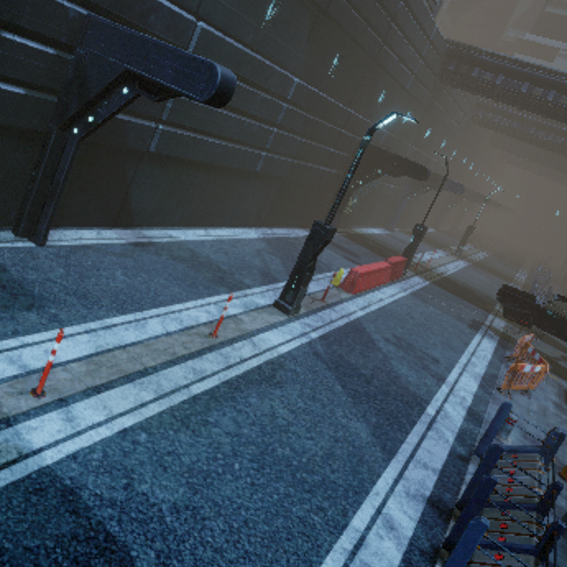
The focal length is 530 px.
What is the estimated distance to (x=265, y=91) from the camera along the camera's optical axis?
16.7m

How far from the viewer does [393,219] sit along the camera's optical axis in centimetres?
3763

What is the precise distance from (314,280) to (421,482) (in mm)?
9055

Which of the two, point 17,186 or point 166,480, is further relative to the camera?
point 17,186

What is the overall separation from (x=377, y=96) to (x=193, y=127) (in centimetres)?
1399

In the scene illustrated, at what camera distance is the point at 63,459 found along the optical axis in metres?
6.28

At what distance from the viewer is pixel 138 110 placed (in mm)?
12058

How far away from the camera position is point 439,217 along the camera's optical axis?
176ft

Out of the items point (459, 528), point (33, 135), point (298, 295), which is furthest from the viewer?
point (298, 295)

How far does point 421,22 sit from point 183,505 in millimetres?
24878

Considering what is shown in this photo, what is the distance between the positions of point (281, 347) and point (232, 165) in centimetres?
751

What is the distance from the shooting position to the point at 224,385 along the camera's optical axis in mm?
9388

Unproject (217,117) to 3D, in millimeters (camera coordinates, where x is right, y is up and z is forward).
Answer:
(-1962, 4955, 14905)

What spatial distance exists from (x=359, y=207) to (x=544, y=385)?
15.8 m

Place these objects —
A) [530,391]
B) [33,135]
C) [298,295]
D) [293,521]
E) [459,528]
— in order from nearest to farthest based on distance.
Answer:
[293,521]
[459,528]
[33,135]
[298,295]
[530,391]

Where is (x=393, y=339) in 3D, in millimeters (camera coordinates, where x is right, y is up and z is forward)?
(3030, -1432, 15910)

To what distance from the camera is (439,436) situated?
11.5 metres

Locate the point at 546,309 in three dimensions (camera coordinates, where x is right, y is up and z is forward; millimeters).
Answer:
(9313, -708, 20592)

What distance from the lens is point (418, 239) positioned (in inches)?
946

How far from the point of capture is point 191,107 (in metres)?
13.7

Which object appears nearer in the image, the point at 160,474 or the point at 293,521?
the point at 160,474

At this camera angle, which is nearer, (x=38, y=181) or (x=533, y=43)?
(x=38, y=181)

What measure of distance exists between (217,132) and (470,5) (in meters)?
64.4
